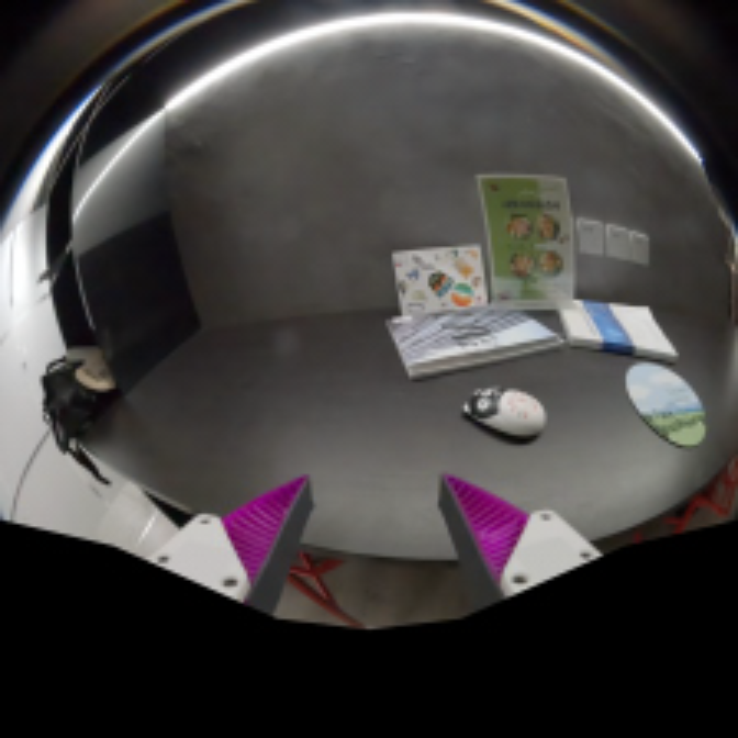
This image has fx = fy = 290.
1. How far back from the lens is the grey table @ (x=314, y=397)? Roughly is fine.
Roughly 446 mm
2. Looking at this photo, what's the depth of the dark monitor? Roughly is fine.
Roughly 589 mm
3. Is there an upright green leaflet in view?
Yep
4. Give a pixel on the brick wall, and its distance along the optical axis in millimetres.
Not found
